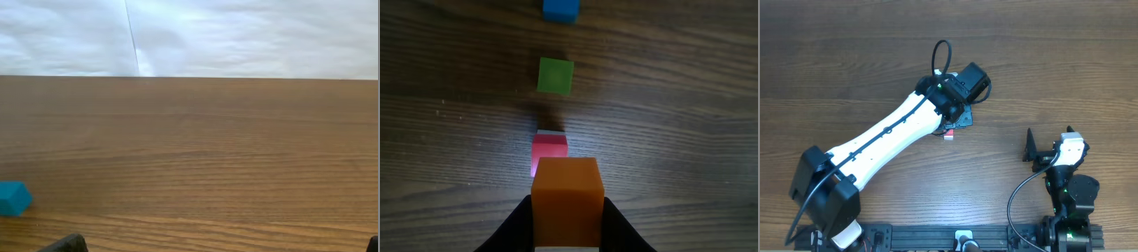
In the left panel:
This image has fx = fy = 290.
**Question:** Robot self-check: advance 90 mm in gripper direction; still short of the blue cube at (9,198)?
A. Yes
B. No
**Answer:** A

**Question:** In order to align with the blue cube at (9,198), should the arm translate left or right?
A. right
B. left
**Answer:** B

